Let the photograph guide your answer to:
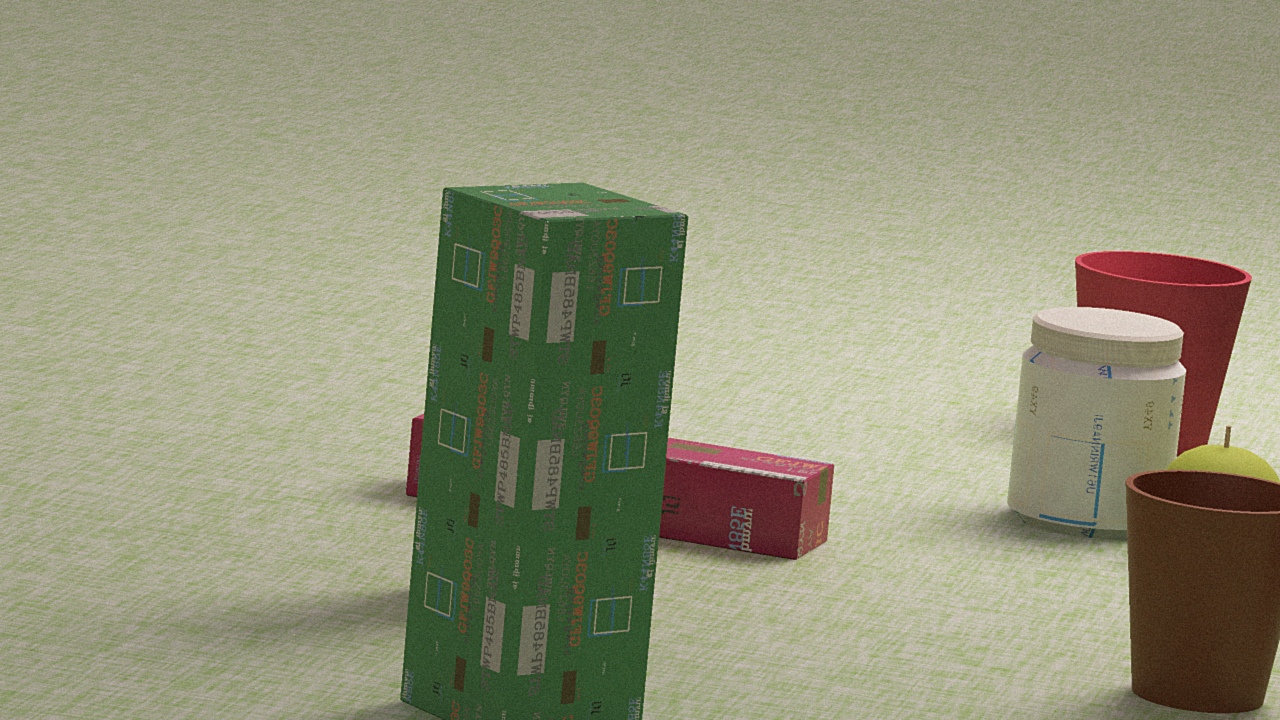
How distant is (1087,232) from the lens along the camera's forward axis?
3629 mm

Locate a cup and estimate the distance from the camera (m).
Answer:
(1203, 588), 2.431 m

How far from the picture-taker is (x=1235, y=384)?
3177mm

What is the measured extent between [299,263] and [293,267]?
1.4 centimetres

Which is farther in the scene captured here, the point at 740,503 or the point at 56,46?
the point at 56,46

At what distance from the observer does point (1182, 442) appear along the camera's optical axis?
116.80 inches

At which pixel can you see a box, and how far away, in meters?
[543,453], 2.275 meters

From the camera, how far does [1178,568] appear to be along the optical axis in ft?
7.980

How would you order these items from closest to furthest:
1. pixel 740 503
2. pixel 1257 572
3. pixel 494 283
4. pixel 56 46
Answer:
1. pixel 494 283
2. pixel 1257 572
3. pixel 740 503
4. pixel 56 46

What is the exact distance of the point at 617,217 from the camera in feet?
7.461

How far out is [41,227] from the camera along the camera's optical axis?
332.1 centimetres

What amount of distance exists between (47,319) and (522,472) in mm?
832

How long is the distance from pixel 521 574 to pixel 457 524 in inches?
1.69

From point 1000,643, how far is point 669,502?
208 mm

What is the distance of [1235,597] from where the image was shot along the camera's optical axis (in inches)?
95.75

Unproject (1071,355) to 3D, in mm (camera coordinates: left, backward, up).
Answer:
(-204, -2748, 2)

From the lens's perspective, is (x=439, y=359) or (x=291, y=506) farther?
(x=291, y=506)

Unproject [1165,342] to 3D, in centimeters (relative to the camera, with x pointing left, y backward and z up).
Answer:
(-24.9, -275.2, 0.8)

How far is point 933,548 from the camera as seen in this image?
8.891ft
